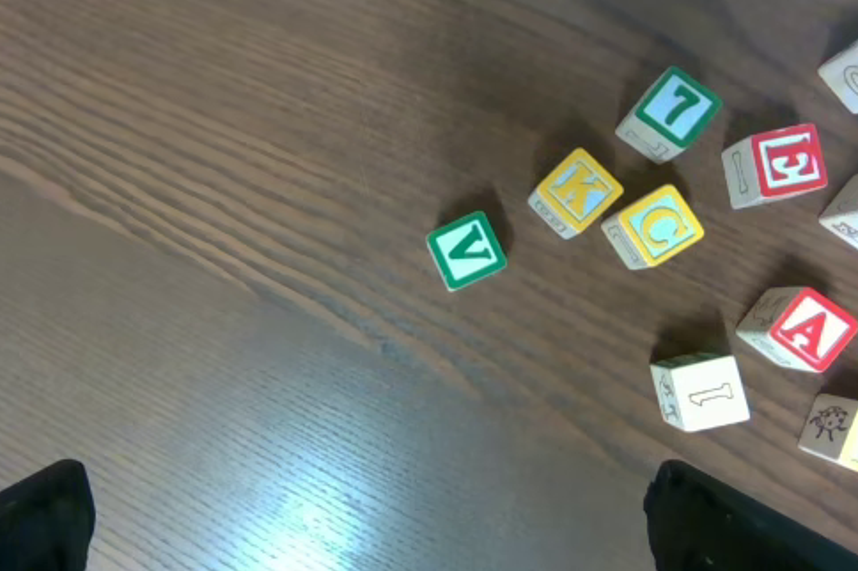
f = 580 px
Q1. Suppose the image is rotated 180 degrees. Which of the green-lettered cube at <463, 245> or the pale block at <701, 391> would end up nearer the top edge?
A1. The pale block.

Q2. Using the usual image convention with the origin at the top-left corner, which has a smaller row index: the green-lettered cube at <463, 245> or the pale block at <701, 391>?
A2. The green-lettered cube.

Q3. Would the horizontal pixel coordinate of the centre be smaller than that of the pale block at <701, 391>?
A3. Yes.

Q4. Quick one, camera's view: which side of the green-lettered cube at <463, 245> is farther from the gripper, right or left?
A4. Right.

Q5. Gripper's trailing side when heading for the green-lettered cube at <463, 245>, camera view: right or left?
A5. Left.

